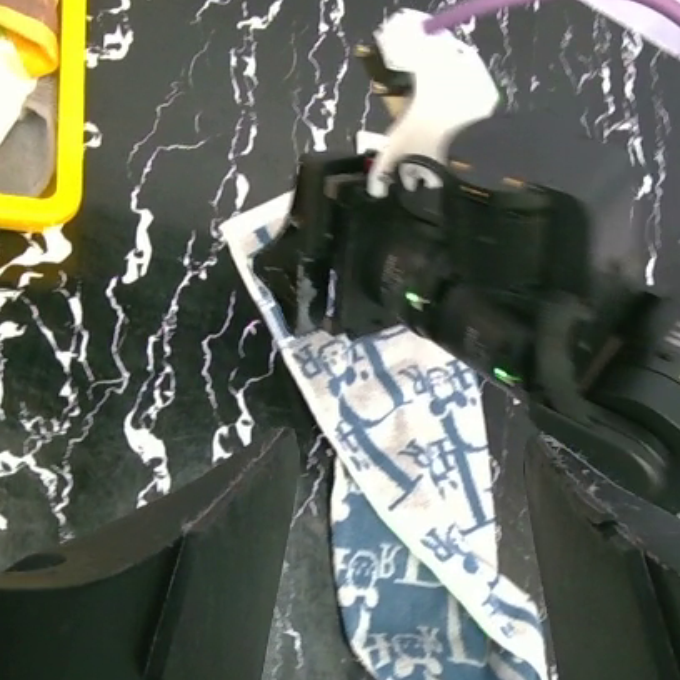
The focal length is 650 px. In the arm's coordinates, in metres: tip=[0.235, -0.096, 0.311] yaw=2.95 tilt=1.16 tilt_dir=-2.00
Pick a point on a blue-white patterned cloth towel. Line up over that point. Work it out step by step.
Blue-white patterned cloth towel: pixel (440, 627)
Spot straight below the gripper: (184, 490)
Offset right in the image: about 0.186 m
Offset up in the image: about -0.094 m
Image right, in the arm's axes = (cos(yaw), sin(yaw)) = (cos(2.95), sin(2.95)) = (-0.982, 0.190)
Image up, in the arm's axes = (-sin(yaw), cos(yaw)) = (-0.190, -0.982)
Move = offset right * image right + offset up * image up = 0.186 * (-0.982, 0.190) + (-0.094) * (-0.190, -0.982) = (-0.165, 0.128) m
Goal = tip + move = (0.235, -0.096) + (-0.165, 0.128) = (0.070, 0.032) m
Length of the move = sqrt((-0.165)^2 + 0.128^2) = 0.209 m
Already lined up (within 0.02 m)? 0.209 >= 0.02, so no
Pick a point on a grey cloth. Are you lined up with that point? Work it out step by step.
Grey cloth: pixel (19, 169)
Spot straight below the gripper: (184, 490)
Offset right in the image: about -0.114 m
Offset up in the image: about 0.184 m
Image right, in the arm's axes = (cos(yaw), sin(yaw)) = (cos(2.95), sin(2.95)) = (-0.982, 0.190)
Image up, in the arm's axes = (-sin(yaw), cos(yaw)) = (-0.190, -0.982)
Move = offset right * image right + offset up * image up = -0.114 * (-0.982, 0.190) + 0.184 * (-0.190, -0.982) = (0.077, -0.202) m
Goal = tip + move = (0.235, -0.096) + (0.077, -0.202) = (0.312, -0.298) m
Length of the move = sqrt(0.077^2 + (-0.202)^2) = 0.216 m
Lined up (within 0.02 m)? 0.216 >= 0.02, so no
